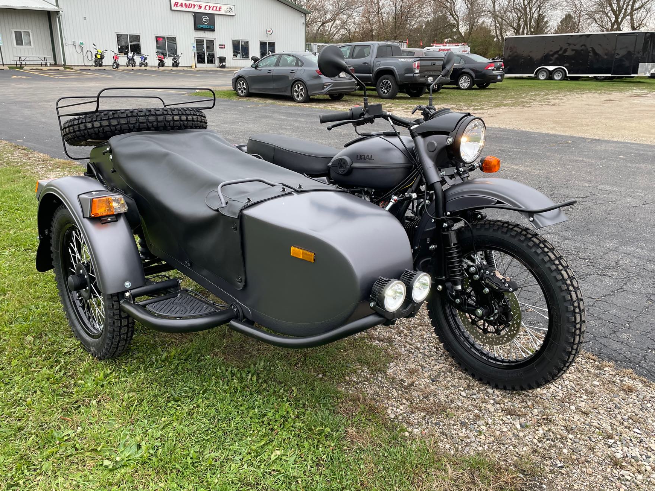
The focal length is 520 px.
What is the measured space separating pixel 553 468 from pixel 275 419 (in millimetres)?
1235

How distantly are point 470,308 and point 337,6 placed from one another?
215ft

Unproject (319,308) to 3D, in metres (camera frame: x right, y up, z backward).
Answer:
(-0.03, -0.27, -2.23)

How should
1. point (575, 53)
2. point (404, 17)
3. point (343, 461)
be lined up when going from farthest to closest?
point (404, 17), point (575, 53), point (343, 461)

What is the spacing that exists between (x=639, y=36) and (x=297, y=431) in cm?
3228

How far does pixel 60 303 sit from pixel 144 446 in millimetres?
1689

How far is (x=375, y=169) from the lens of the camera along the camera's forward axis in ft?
9.40

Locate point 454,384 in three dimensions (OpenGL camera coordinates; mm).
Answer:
(677, -740, -2789)

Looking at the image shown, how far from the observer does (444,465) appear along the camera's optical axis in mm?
2216

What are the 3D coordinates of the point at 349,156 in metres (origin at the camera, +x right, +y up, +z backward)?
(0.12, 0.50, -2.95)

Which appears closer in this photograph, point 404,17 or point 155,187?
point 155,187

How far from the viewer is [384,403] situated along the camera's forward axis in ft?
8.61

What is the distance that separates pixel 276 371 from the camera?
284 centimetres

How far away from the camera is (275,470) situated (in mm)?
2187

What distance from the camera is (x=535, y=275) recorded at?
2439 mm

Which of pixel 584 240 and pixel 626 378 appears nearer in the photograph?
pixel 626 378

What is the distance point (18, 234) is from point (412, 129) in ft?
12.6

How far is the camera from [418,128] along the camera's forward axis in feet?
8.81

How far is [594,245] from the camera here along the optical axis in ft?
15.2

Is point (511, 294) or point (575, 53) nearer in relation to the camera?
point (511, 294)

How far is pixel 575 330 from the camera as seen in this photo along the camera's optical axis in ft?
7.68

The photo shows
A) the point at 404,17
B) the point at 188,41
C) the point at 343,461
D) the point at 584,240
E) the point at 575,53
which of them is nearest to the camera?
the point at 343,461

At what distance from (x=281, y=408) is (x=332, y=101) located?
15.0 m
